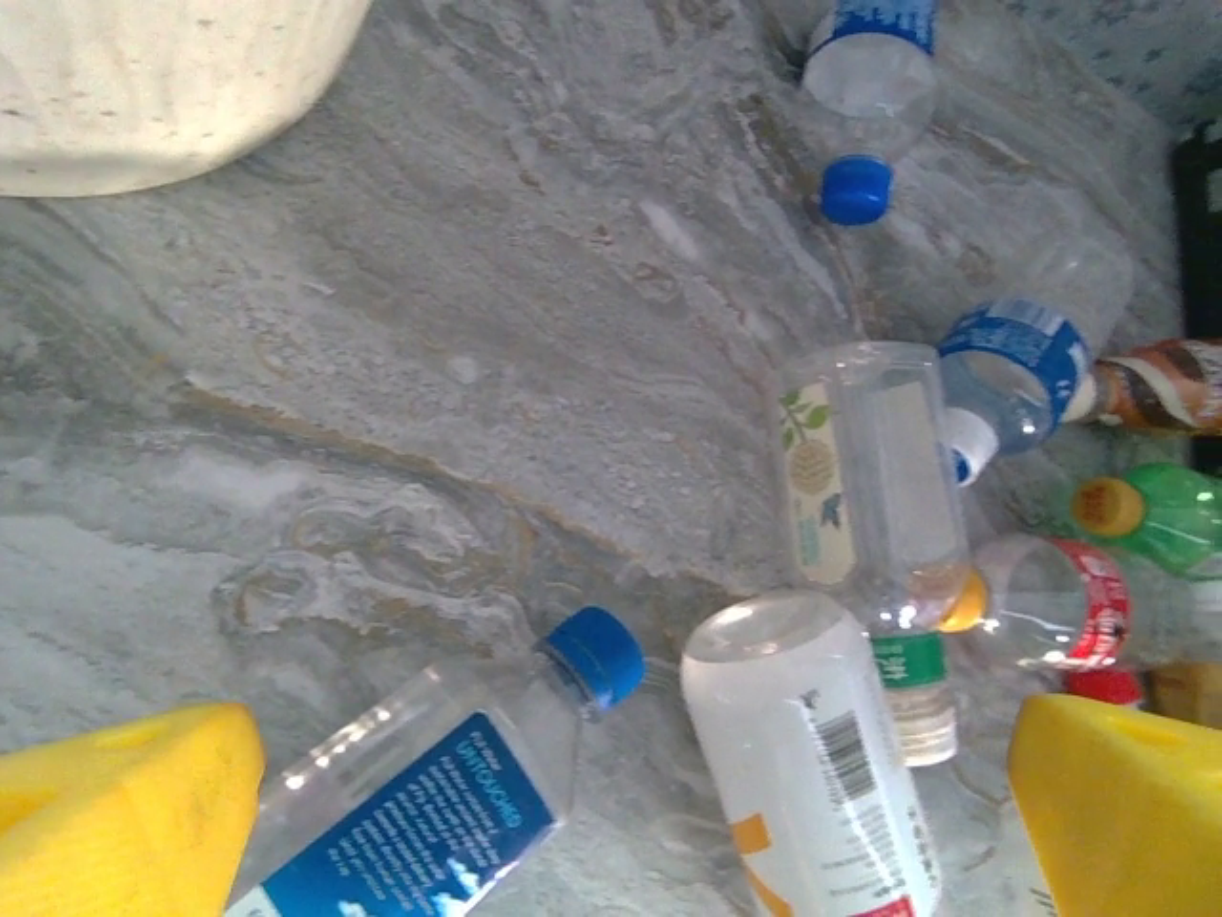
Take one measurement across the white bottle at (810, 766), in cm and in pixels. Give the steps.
Actual size ≈ 6.2 cm
Opposite edges: (718, 796), (898, 739)
Apparent size = √((898 - 718)² + (796 - 739)²) = 189 px
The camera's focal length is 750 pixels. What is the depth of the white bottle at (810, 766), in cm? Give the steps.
Distance = focal length · actual size / apparent size = 750 · 6.2 / 189 = 24.6 cm
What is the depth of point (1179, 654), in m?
0.37
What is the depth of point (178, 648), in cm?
21.2
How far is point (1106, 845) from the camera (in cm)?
7.6
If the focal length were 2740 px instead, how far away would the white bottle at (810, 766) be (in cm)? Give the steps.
Distance = focal length · actual size / apparent size = 2740 · 6.2 / 189 = 89.9 cm
